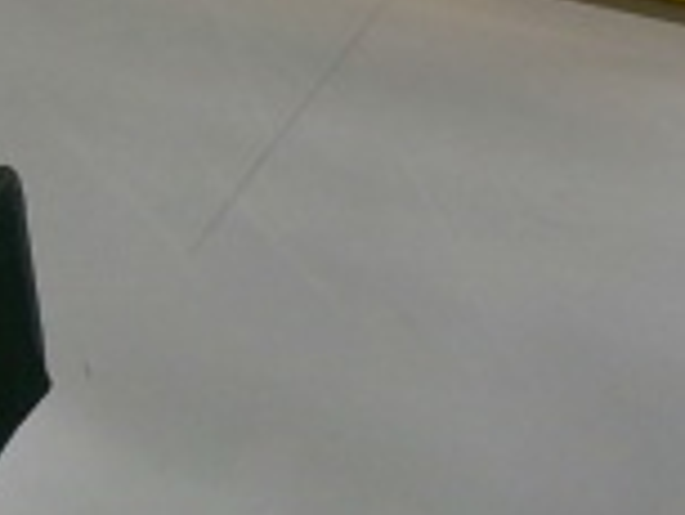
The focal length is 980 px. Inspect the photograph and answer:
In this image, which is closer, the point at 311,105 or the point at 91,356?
the point at 91,356

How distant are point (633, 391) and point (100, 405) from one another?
0.084 m

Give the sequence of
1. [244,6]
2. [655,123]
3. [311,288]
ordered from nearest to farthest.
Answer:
1. [311,288]
2. [655,123]
3. [244,6]

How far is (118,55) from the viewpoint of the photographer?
0.220m

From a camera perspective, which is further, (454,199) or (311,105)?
(311,105)

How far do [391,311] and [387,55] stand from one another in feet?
0.244

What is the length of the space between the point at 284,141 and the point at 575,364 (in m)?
0.076

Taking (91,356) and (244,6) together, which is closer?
(91,356)

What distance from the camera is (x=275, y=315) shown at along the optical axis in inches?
6.67

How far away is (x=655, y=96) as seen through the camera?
8.17 inches

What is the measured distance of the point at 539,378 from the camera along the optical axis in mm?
159

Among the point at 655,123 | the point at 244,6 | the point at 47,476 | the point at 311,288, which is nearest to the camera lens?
the point at 47,476

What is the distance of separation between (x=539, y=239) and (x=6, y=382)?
115 mm

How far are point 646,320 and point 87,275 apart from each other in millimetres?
98

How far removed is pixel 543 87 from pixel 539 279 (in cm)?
5.7

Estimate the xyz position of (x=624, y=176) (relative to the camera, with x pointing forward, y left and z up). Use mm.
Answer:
(191, -57, 16)

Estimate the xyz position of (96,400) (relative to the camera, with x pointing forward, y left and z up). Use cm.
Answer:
(15.9, 3.8, -2.2)

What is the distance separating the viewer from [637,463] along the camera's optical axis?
0.148 metres

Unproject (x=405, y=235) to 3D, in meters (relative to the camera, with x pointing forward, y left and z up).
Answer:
(0.182, -0.012, 0.004)

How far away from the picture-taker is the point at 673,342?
0.163m

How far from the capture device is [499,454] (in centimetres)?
15.0

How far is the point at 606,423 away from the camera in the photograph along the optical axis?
6.02 inches

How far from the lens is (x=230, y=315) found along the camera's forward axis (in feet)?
0.556
